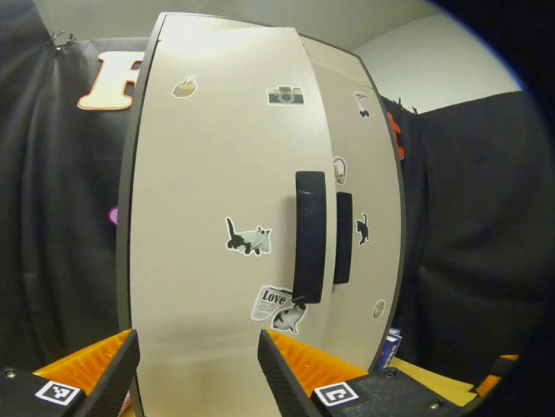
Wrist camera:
**Question:** Would you say point column 111, row 110 or point column 243, row 163 is farther from the camera? Answer in a sentence.
**Answer:** Between point column 111, row 110 and point column 243, row 163, the one lying at greater depth is point column 111, row 110.

**Question:** Would you say point column 63, row 283 or point column 4, row 277 is farther from the camera? Answer in a sentence.
**Answer:** Between point column 63, row 283 and point column 4, row 277, the one lying at greater depth is point column 63, row 283.

**Question:** Would you say point column 36, row 145 or point column 145, row 245 is farther from the camera? Answer in a sentence.
**Answer:** Between point column 36, row 145 and point column 145, row 245, the one lying at greater depth is point column 36, row 145.

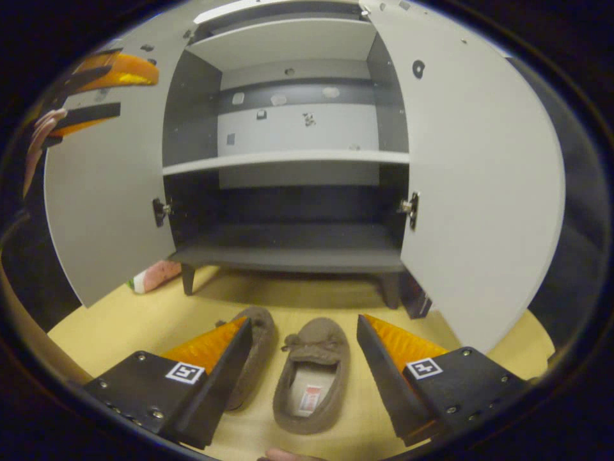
**Question:** Would you say point column 309, row 204 or the open shoe cabinet located at column 288, row 253 is farther from the camera? Answer in a sentence.
**Answer:** Between point column 309, row 204 and the open shoe cabinet located at column 288, row 253, the one lying at greater depth is point column 309, row 204.

**Question:** Would you say point column 186, row 257 or point column 469, row 233 is farther from the camera? Answer in a sentence.
**Answer:** Between point column 186, row 257 and point column 469, row 233, the one lying at greater depth is point column 186, row 257.

**Question:** Would you say point column 203, row 326 or point column 294, row 142 is farther from the camera? Answer in a sentence.
**Answer:** Between point column 203, row 326 and point column 294, row 142, the one lying at greater depth is point column 294, row 142.

